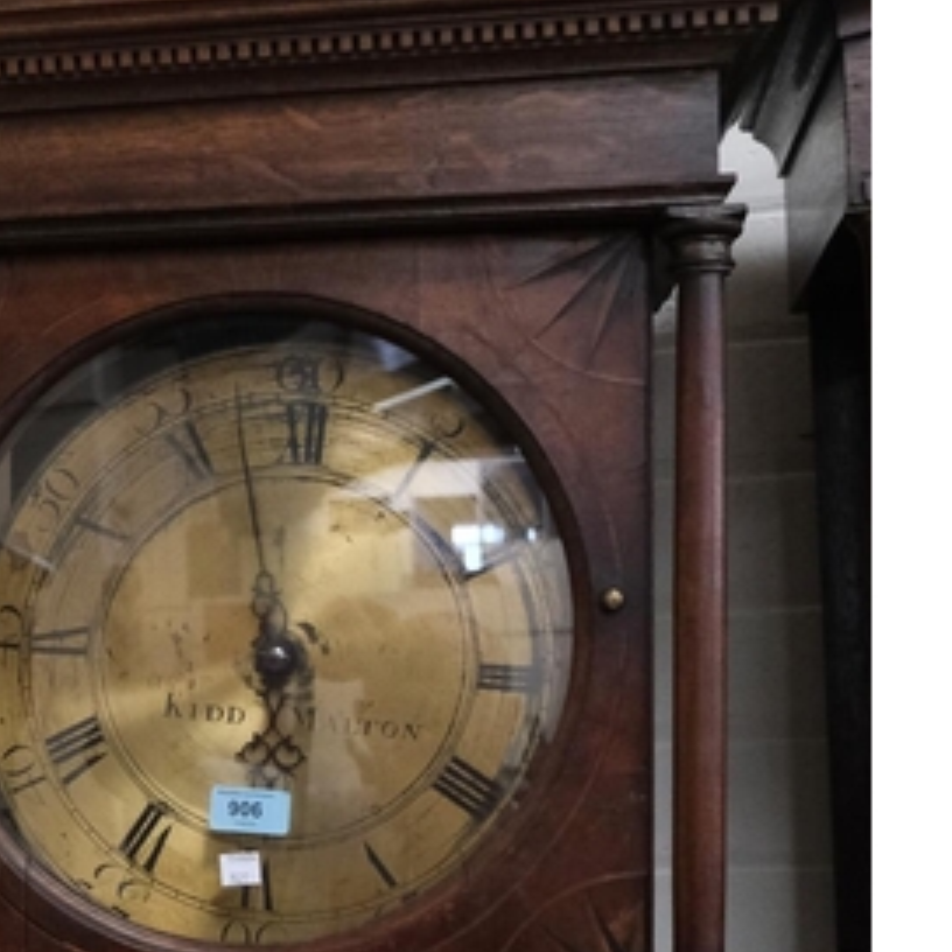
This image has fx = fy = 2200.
Input: Looking at this photo, what's the depth of the brass dial at (257, 628)? No need to be exact.
Output: Around 1.02 meters
Input: Looking at this photo, what's the depth of the point at (495, 918)? No need to be exact.
Output: Around 0.98 meters
Input: Looking at this photo, what's the depth of the clock hand at (264, 586)? No need to be exact.
Output: Around 1.02 meters
